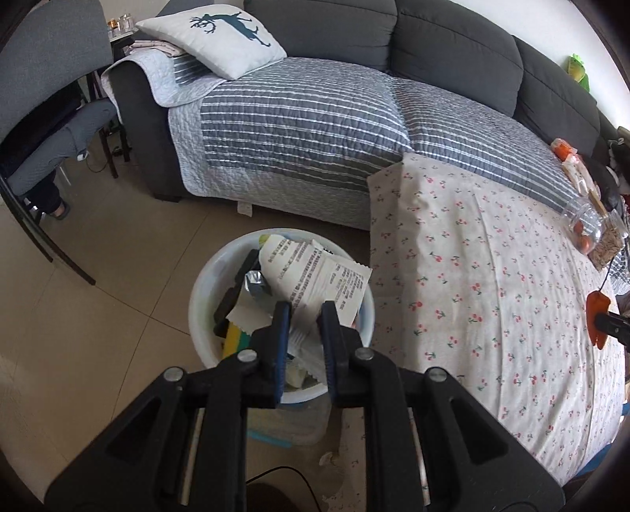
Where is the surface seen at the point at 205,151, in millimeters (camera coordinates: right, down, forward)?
(-236, -228, 509)

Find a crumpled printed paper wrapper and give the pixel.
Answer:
(315,275)

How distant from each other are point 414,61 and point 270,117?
2.080 feet

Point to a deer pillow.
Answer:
(220, 35)

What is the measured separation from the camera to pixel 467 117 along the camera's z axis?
1.485 ft

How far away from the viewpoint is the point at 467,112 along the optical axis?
0.501 metres

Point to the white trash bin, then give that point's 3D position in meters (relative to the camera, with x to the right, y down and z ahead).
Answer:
(198, 311), at (-0.107, 0.063, 0.221)

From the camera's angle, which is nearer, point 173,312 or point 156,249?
point 173,312

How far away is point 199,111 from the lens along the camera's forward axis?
43.9 centimetres

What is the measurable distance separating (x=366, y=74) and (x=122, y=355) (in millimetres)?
1042

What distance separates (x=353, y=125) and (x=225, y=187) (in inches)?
13.97

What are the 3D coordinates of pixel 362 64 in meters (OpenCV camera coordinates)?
(0.206, -0.652, 0.664)

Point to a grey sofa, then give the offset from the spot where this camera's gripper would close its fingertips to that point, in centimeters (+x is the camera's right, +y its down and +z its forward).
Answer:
(315, 118), offset (2.0, -28.0, 28.2)

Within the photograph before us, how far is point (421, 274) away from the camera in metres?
0.251

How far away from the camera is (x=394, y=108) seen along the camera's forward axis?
443 millimetres

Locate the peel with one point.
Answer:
[597, 314]

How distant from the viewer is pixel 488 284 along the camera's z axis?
23.6 centimetres

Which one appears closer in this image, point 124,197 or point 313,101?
point 313,101

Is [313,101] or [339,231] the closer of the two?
[313,101]

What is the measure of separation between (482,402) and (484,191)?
35.1cm

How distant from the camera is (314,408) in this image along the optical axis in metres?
0.320

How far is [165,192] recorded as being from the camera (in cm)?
70.8
